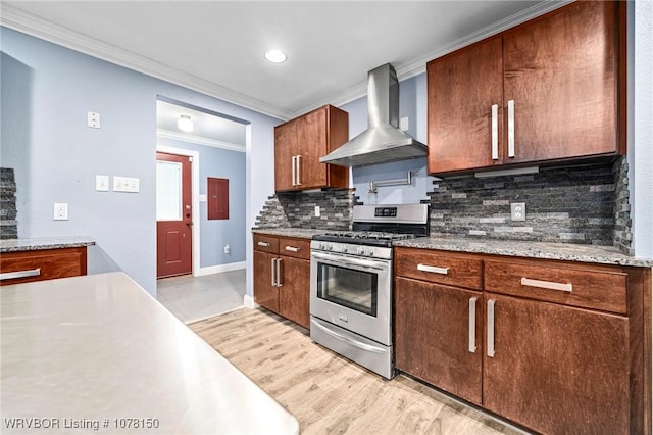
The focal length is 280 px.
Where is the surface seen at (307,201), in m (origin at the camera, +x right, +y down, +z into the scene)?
(-0.23, -0.19, 3.39)

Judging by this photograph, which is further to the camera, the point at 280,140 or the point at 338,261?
the point at 280,140

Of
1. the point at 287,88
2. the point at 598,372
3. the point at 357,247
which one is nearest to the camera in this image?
the point at 598,372

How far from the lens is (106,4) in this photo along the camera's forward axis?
176 cm

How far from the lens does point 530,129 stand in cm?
157

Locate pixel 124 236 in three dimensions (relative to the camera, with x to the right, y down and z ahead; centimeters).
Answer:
(-167, 16, 232)

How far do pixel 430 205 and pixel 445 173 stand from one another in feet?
1.21

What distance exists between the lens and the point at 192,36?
2066mm

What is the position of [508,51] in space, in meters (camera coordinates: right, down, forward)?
(1.06, -0.97, 1.63)

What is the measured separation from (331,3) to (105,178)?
2.11m

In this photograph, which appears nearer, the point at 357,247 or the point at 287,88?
the point at 357,247

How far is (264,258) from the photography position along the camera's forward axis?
9.63 ft

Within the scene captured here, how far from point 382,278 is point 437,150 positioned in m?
0.97

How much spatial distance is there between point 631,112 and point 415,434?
5.87 feet

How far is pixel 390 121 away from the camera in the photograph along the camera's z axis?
2.42m

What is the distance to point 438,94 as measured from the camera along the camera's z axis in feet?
6.34

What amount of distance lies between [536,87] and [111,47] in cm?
298

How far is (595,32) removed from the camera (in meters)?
1.37

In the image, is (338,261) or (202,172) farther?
(202,172)

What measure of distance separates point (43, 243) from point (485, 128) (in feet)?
8.94

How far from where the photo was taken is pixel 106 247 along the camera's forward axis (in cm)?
222

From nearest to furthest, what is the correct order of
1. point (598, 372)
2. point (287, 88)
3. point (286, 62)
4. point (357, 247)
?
1. point (598, 372)
2. point (357, 247)
3. point (286, 62)
4. point (287, 88)

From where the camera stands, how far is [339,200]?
302 cm
